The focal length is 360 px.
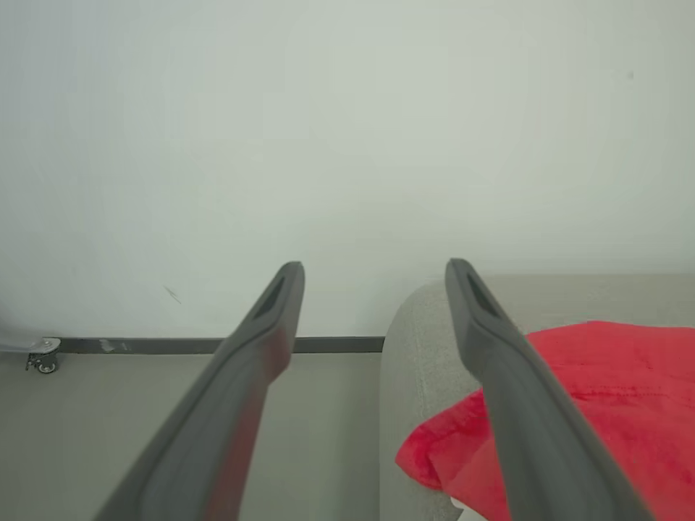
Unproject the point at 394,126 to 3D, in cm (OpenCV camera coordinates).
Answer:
(7.7, -21.8, 58.3)

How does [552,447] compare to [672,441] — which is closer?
[552,447]

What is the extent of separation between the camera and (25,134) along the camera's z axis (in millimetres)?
625

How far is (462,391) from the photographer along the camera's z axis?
0.311m

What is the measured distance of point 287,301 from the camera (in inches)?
3.76

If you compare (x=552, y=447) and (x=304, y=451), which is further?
(x=304, y=451)

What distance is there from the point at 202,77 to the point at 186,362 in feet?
1.984

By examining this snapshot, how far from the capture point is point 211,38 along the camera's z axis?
538mm

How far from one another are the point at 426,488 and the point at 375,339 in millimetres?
537

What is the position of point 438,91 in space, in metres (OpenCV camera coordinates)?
(0.142, -0.264, 0.552)

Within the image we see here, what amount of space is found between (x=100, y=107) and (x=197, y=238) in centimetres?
26.9

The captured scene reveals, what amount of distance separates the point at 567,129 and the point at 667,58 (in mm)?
161

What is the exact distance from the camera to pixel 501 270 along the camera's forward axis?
0.701 m

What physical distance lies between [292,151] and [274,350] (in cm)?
57.0

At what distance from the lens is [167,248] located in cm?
72.1

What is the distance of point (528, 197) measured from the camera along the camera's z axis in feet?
2.055

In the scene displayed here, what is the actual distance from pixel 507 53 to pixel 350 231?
14.87 inches

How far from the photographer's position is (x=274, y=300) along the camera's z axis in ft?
0.317

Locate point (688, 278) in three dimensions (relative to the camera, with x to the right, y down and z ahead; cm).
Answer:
(41.7, 2.3, 41.7)

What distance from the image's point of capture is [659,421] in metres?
0.181

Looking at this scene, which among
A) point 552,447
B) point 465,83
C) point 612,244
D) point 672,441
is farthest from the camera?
point 612,244

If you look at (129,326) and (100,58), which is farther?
(129,326)

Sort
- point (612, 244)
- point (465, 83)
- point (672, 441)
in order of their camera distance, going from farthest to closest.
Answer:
point (612, 244)
point (465, 83)
point (672, 441)
